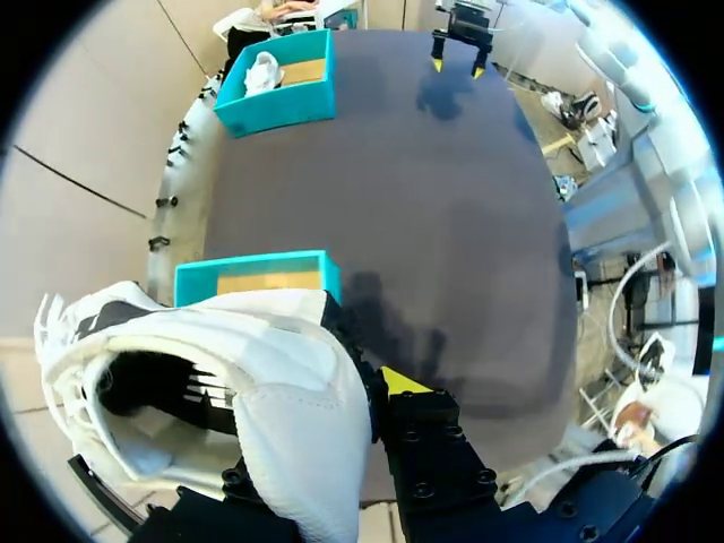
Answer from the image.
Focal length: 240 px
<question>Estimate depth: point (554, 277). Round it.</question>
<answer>around 18 in</answer>
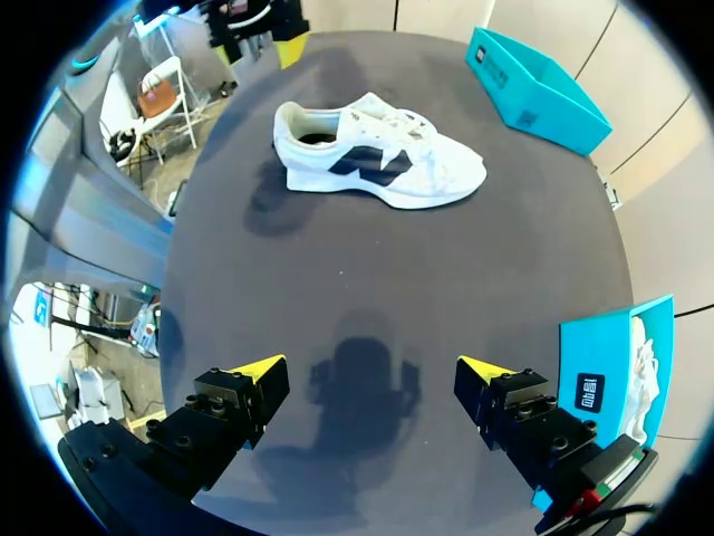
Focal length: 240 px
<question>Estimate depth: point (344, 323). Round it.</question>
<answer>around 11 in</answer>
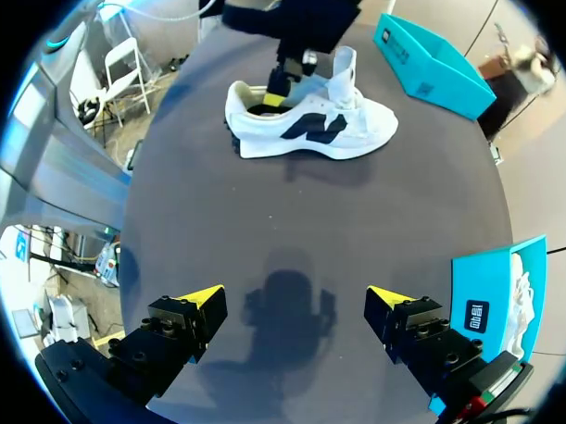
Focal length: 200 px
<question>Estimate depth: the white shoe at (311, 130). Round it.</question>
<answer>around 10 in</answer>
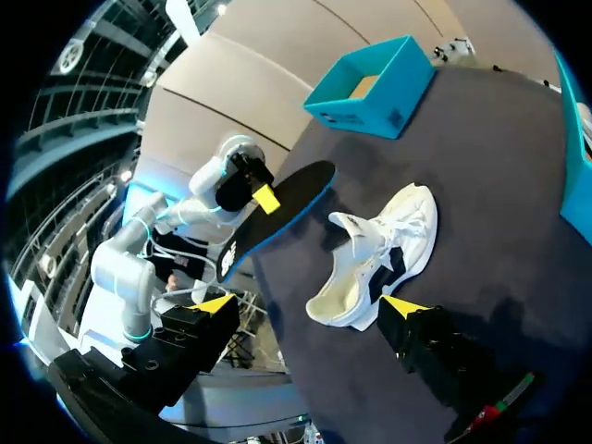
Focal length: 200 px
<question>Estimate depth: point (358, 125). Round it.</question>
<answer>around 19 in</answer>
